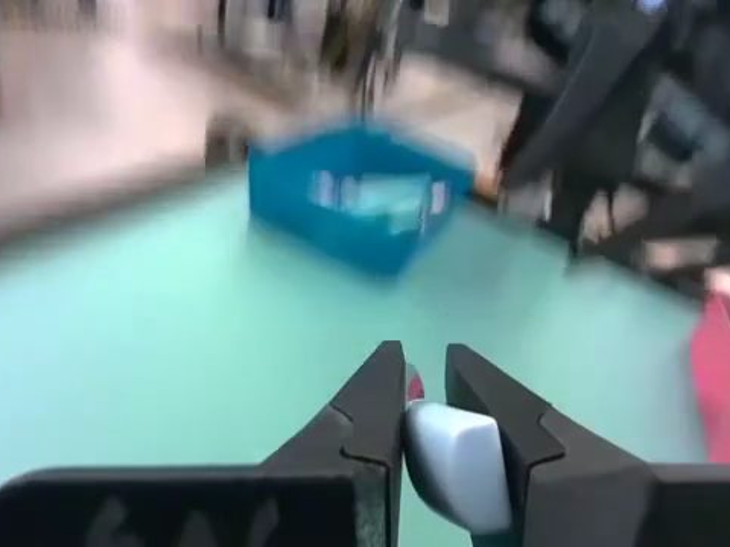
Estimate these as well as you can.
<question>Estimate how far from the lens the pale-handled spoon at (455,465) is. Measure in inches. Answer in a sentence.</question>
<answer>The camera sees the pale-handled spoon at (455,465) at a depth of 2.6 inches.</answer>
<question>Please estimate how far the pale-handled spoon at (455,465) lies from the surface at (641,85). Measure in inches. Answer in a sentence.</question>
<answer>The straight-line distance between the pale-handled spoon at (455,465) and the surface at (641,85) is 7.5 inches.</answer>
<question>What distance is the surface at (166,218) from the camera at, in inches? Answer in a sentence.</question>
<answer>The scene depth at the surface at (166,218) is 19.3 inches.</answer>
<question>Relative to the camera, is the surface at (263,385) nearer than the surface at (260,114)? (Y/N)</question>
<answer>Y</answer>
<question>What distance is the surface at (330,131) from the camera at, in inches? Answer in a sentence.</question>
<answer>The surface at (330,131) has a depth from the camera of 24.5 inches.</answer>
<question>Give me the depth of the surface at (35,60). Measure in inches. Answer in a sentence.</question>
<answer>The z-distance from the camera to the surface at (35,60) is 123.7 inches.</answer>
